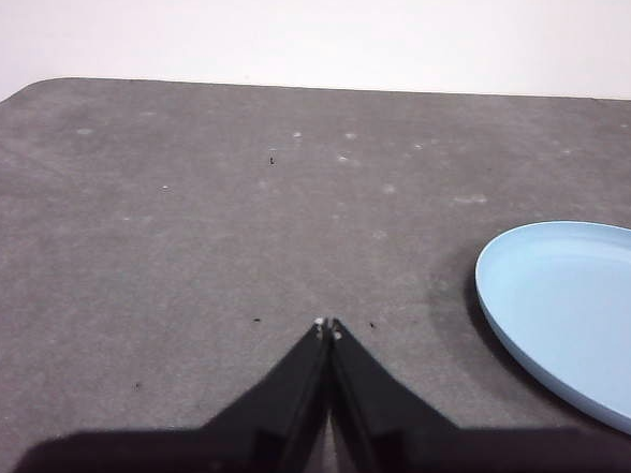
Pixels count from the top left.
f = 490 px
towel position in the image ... no towel in this image
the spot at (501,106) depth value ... 28.7 inches
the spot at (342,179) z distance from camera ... 19.5 inches
